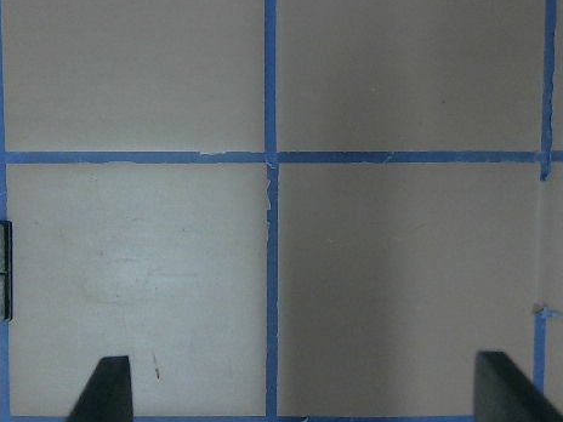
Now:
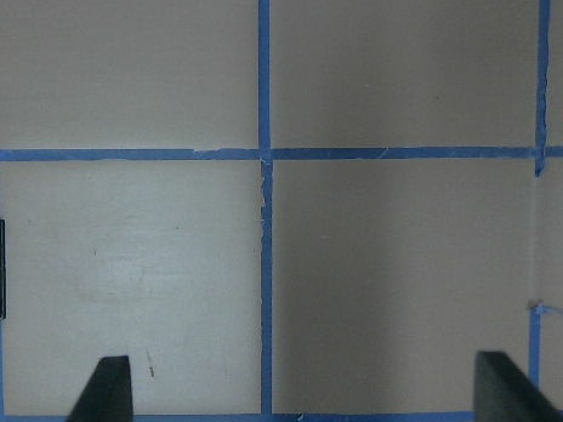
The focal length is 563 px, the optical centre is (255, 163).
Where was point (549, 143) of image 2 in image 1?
[554, 148]
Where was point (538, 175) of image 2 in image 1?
[544, 179]
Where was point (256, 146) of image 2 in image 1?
[262, 149]
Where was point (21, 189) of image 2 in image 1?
[28, 191]
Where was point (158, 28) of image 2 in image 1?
[165, 32]
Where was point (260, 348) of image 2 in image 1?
[265, 351]
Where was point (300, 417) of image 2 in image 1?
[305, 420]
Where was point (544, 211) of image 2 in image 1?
[549, 215]
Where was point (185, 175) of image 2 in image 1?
[191, 178]
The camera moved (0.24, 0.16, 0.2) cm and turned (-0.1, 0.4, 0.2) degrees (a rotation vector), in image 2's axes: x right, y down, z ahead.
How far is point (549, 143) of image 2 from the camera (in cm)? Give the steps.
Match in image 1: (554, 148)
Lens distortion: small
Without the rotation = (554, 148) rotated by (0.1, -0.4, -0.2) degrees = (549, 146)
Parallax in y = 146 - 143 = 3 px, too small to triangulate
Depth by eye ≈ 49.7 cm
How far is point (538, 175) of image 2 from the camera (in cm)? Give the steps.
Match in image 1: (544, 179)
Lens distortion: small
Without the rotation = (544, 179) rotated by (0.1, -0.4, -0.2) degrees = (539, 177)
Parallax in y = 177 - 175 = 2 px, too small to triangulate
Depth by eye ≈ 49.8 cm
